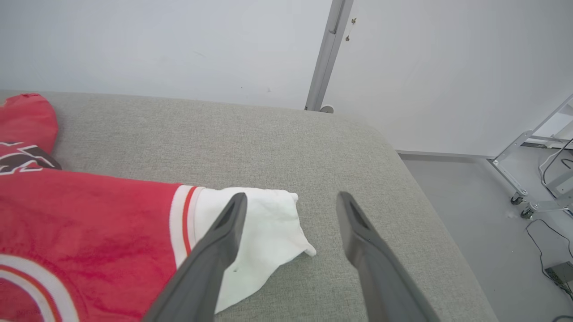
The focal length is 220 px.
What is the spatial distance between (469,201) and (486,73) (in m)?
0.48

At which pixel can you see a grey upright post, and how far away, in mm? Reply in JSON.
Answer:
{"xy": [327, 53], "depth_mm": 545}

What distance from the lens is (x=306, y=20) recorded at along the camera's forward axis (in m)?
0.45

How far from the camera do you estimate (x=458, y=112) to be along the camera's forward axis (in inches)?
29.71

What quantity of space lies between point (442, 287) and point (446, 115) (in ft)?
2.36

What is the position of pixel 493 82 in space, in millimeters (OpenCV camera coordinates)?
(667, -251, 680)

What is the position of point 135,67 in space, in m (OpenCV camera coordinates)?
(-0.316, -0.196, 0.461)

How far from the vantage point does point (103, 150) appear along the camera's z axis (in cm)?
24.7

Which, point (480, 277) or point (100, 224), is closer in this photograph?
point (100, 224)

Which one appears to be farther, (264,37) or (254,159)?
(264,37)

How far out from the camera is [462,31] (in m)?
0.56

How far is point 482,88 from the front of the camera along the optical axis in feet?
2.28

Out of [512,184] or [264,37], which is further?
[512,184]

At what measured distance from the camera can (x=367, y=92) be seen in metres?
0.66

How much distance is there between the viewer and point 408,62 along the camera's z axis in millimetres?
602

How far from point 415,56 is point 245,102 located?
0.47 meters

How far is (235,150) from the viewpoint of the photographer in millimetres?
290

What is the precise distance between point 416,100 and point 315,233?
662 millimetres
